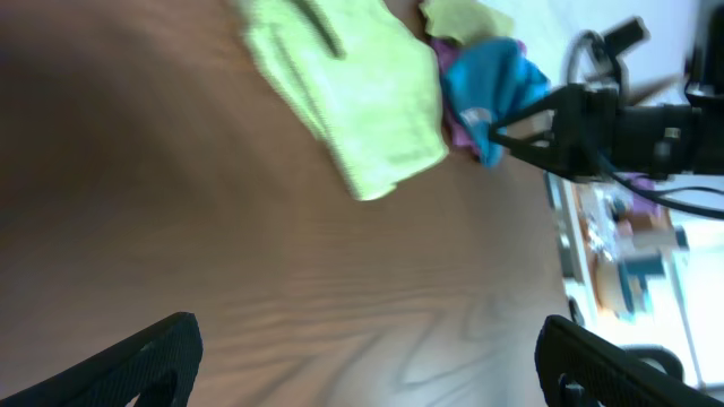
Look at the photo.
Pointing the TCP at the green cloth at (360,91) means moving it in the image up.
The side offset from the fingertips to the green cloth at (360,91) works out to 4 mm left.
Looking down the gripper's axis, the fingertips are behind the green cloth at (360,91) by 284 mm.
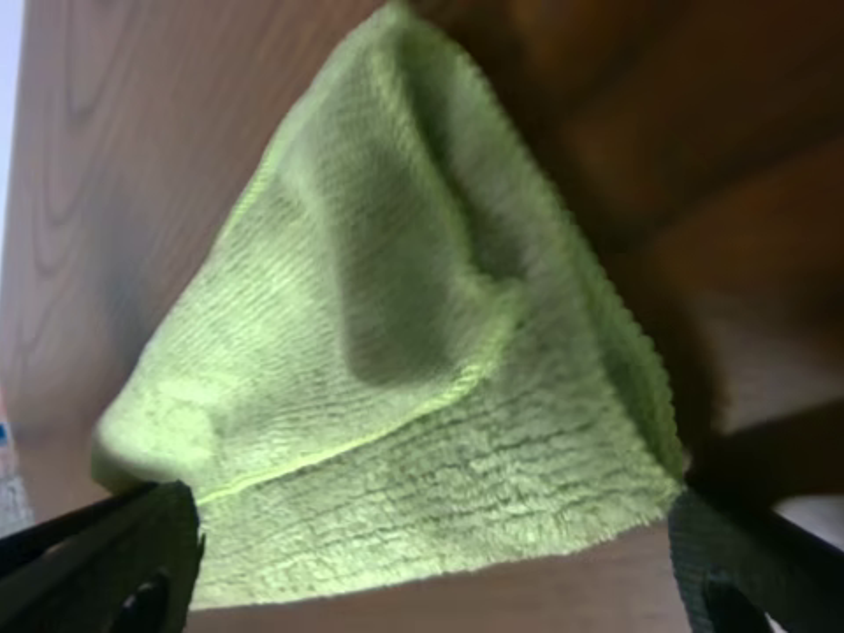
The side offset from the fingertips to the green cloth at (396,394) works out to 6 mm left.
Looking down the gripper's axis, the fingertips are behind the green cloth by 30 mm.
